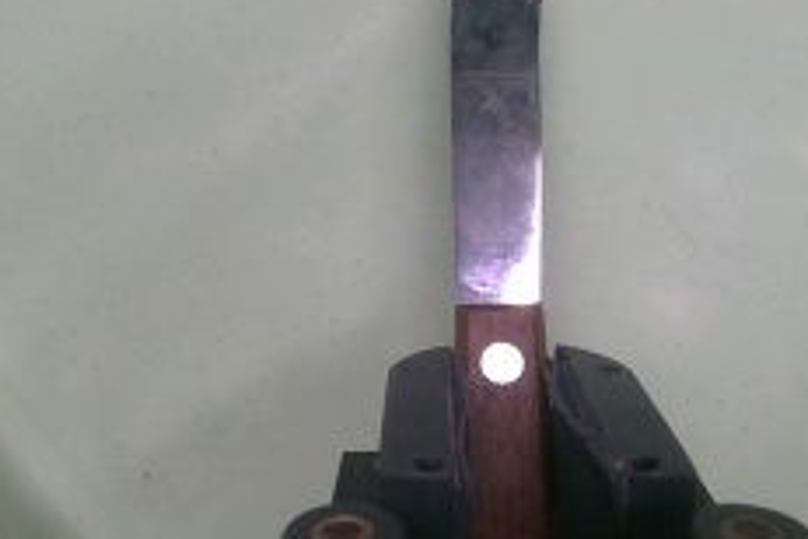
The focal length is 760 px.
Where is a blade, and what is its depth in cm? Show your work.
Pixel: (491, 99)
Endpoints: (452, 127), (540, 127)
Apparent size = 540 - 452 = 88 px
True size: about 1.2 cm
Depth = focal length * true size / apparent size = 760 * 1.2 / 88 = 10.4 cm
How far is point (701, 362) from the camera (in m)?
0.132
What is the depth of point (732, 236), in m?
0.139
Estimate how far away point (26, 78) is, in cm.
13.7
